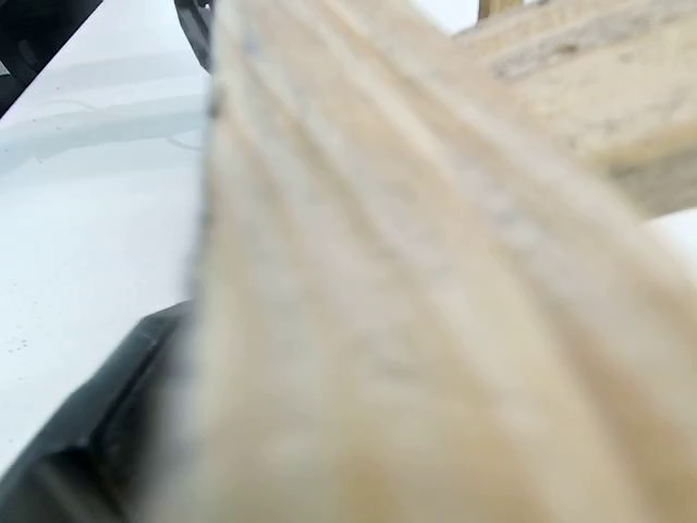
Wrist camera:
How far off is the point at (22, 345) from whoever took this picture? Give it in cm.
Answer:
16.5
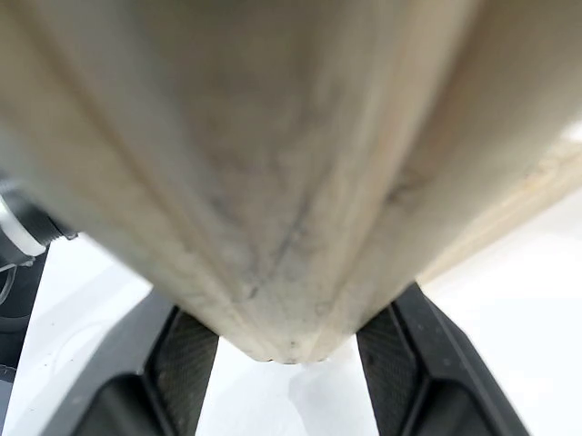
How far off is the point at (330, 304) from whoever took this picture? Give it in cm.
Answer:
6.7
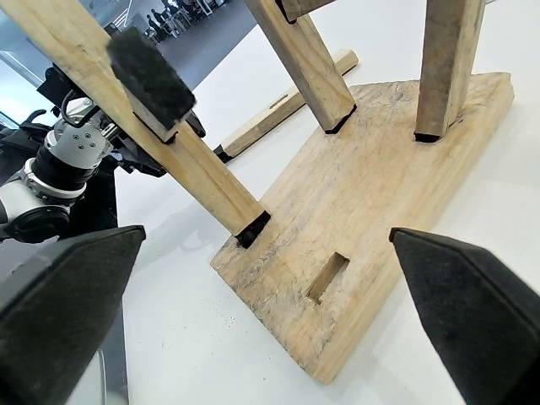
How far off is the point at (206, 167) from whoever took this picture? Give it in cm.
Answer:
19.9
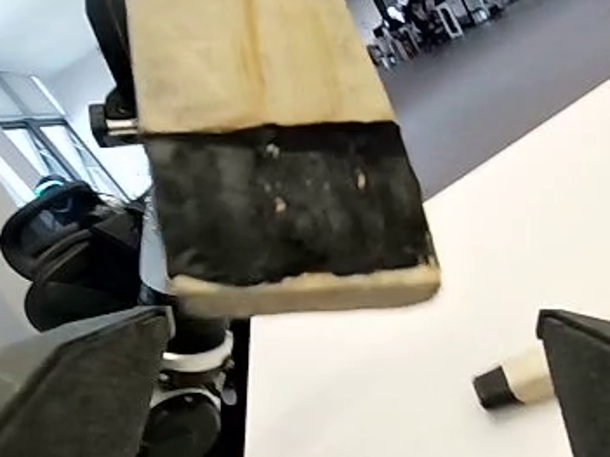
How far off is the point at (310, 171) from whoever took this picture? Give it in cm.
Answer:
10.2
